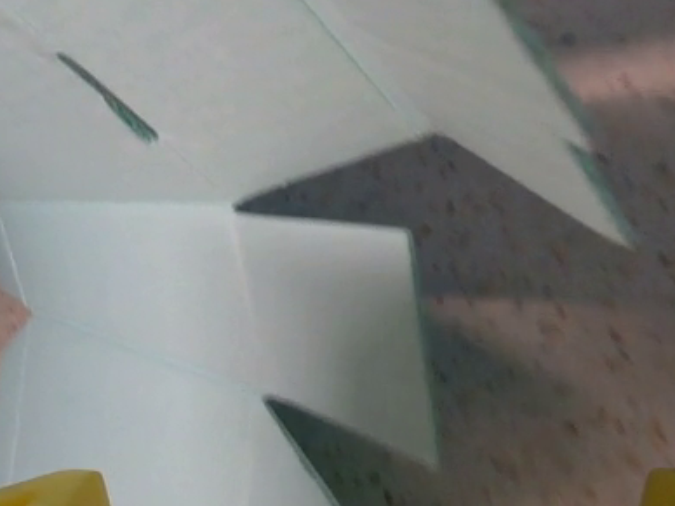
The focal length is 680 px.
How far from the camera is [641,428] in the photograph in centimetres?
12.7

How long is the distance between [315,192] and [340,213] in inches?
0.48

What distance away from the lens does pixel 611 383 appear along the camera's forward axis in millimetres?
133

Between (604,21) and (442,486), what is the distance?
0.367 feet

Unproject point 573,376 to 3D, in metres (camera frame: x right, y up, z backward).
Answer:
(0.048, -0.025, -0.138)

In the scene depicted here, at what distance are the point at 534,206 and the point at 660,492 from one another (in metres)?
0.080

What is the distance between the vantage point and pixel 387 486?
0.159m

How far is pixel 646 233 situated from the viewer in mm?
136

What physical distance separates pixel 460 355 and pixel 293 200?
7.5 centimetres

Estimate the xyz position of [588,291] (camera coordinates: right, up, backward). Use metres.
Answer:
(0.053, -0.008, -0.140)

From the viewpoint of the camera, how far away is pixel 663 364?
0.128m

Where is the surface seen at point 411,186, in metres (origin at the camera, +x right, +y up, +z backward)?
(0.019, 0.017, -0.177)

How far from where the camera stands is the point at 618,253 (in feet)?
0.454

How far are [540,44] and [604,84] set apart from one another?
2.2 centimetres

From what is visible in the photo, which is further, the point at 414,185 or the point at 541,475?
the point at 414,185

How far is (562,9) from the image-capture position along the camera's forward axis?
16.2 cm

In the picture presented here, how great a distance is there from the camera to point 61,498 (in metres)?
0.083

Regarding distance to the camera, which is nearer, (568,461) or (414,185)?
(568,461)

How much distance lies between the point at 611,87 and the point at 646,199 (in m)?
0.028

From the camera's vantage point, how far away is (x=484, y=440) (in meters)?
0.147
